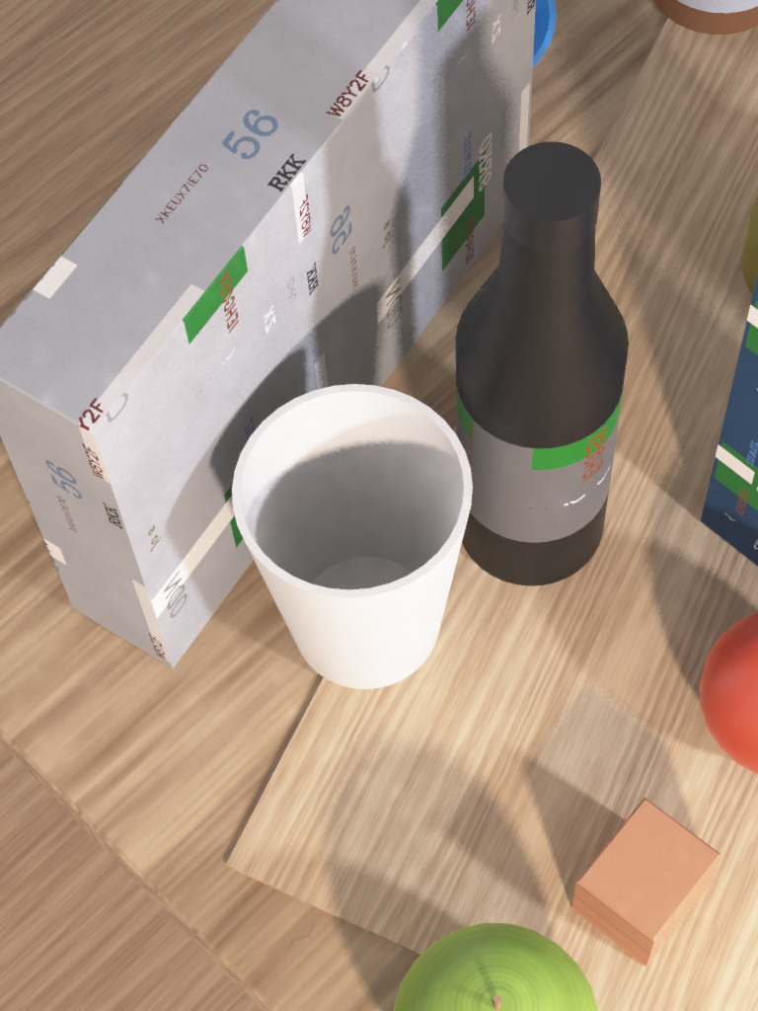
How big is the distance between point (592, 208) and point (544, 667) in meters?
0.236

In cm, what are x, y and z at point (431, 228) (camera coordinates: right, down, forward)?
(2.1, -11.2, 81.4)

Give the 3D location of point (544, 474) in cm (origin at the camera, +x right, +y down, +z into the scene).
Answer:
(5.9, -1.1, 72.5)

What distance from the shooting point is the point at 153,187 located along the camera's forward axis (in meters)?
0.673

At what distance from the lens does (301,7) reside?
2.315 ft

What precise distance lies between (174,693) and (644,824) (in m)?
0.195

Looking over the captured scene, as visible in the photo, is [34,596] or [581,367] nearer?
[581,367]

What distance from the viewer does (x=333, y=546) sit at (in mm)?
803

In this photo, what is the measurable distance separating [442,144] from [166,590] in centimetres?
20.1

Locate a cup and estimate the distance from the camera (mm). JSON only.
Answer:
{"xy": [355, 526], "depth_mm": 796}

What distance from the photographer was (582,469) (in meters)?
0.731

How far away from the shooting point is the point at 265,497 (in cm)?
73.9

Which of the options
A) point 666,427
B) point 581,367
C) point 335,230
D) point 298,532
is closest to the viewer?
point 581,367

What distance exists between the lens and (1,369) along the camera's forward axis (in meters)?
0.643

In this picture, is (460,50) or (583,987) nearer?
(583,987)

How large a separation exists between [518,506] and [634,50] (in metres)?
0.288

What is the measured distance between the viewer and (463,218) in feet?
2.765

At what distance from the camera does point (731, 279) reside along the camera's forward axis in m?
0.873
